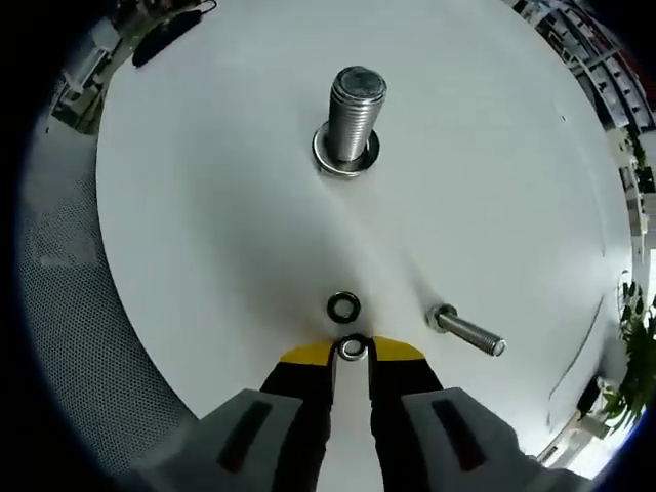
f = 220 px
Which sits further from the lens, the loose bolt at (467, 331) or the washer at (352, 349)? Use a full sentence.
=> From the camera's viewpoint, the farther of the washer at (352, 349) and the loose bolt at (467, 331) is the washer.
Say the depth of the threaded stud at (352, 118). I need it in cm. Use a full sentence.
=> In camera coordinates, the threaded stud at (352, 118) has a depth of 6.8 cm.
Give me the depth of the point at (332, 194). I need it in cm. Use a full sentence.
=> The point at (332, 194) appears at a camera distance of 12.0 cm.
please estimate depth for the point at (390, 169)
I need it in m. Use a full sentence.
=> The z-distance from the camera to the point at (390, 169) is 0.123 m.
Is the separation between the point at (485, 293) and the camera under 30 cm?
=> Yes.
